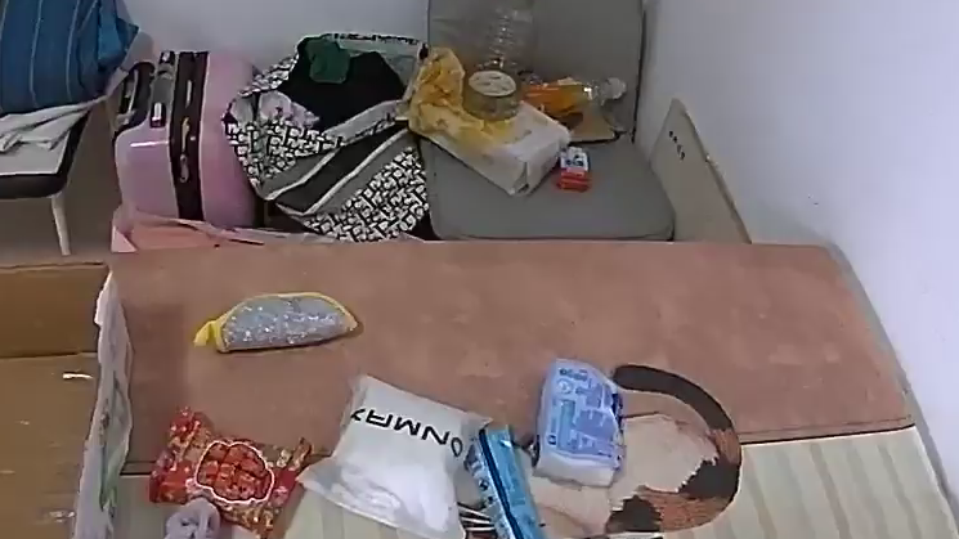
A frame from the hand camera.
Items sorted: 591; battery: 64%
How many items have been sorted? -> 591 items
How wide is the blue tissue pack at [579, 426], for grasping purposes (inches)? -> 2.8 inches
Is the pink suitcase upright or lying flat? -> Upright
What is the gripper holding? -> Nothing; no gripper is in view
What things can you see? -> A pink suitcase, a patterned bag, a grey chair with bottles and tape on it, a glittery pouch, a red snack packet, a white plastic package, a blue packet, a blue and white pack and a cardboard box.
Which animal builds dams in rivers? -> The beaver
